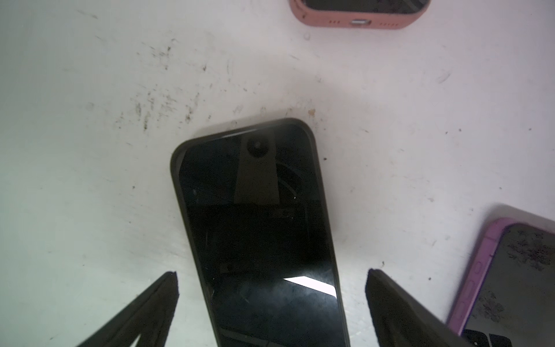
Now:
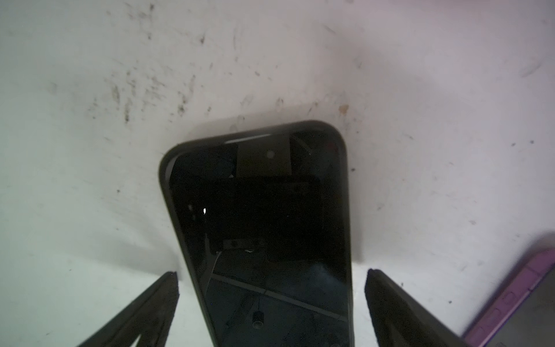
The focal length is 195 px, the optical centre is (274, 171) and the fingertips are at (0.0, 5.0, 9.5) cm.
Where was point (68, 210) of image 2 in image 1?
[88, 206]
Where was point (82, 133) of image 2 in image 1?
[109, 140]
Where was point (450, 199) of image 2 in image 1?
[408, 180]
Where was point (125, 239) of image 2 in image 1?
[136, 231]
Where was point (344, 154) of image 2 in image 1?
[314, 143]
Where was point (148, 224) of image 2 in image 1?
[158, 216]
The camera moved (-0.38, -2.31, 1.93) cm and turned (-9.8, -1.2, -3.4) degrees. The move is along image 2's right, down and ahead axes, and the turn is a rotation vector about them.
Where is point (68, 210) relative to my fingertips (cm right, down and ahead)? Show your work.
Match in image 1: (88, 206)
Lens distortion: small
Corrected for the turn = (88, 206) rotated by (9.8, 1.2, 3.4) degrees = (97, 161)
Shift in y = 161 - 210 = -49 px
Pixels from centre = 161 - 171 = -10 px
Depth = (focal length * move down - pixels from centre * move ahead) / shift = (195 * (-2.31) - (-10) * 1.93) / (-49) = (-450.45 - (-19.3)) / (-49) = -431.15 / (-49) = 8.8 cm
Right of the camera = (x - centre x) * depth / focal length = (68 - 274) * 8.8 / 195 = -9.3 cm
Down from the camera = (y - centre y) * depth / focal length = (210 - 171) * 8.8 / 195 = 1.8 cm
From the fingertips = (right, down, depth) - fingertips = (-9.3, 1.8, 8.8) - (0.0, 5.0, 9.5) = (-9.3, -3.2, -0.7) cm
Would closing now pinch that exact spot? no
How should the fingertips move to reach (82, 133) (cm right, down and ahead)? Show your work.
Match in image 1: (109, 140)
Lens distortion: small
Corrected for the turn = (109, 140) rotated by (9.8, 1.2, 3.4) degrees = (112, 95)
Shift in y = 95 - 133 = -38 px
Pixels from centre = 95 - 171 = -76 px
Depth = (focal length * move down - pixels from centre * move ahead) / shift = (195 * (-2.31) - (-76) * 1.93) / (-38) = (-450.45 - (-146.68)) / (-38) = -303.77 / (-38) = 8.0 cm
Right of the camera = (x - centre x) * depth / focal length = (82 - 274) * 8.0 / 195 = -7.9 cm
Down from the camera = (y - centre y) * depth / focal length = (133 - 171) * 8.0 / 195 = -1.6 cm
From the fingertips = (right, down, depth) - fingertips = (-7.9, -1.6, 8.0) - (0.0, 5.0, 9.5) = (-7.9, -6.6, -1.5) cm
Would closing now pinch that exact spot? no
